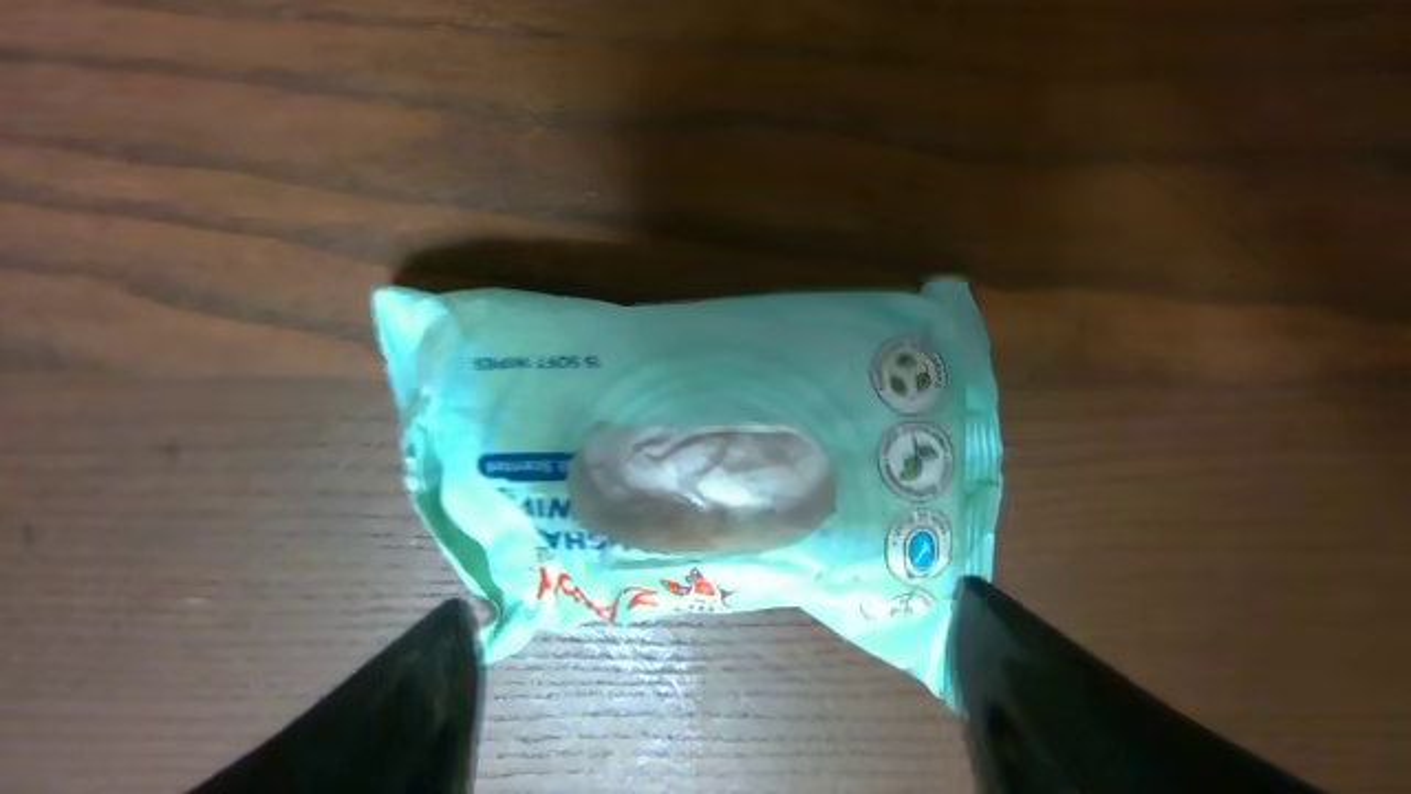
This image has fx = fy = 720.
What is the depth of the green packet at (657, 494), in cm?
13.4
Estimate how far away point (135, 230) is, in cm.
14.5
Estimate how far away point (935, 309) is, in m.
0.134
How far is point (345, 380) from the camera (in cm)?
15.2
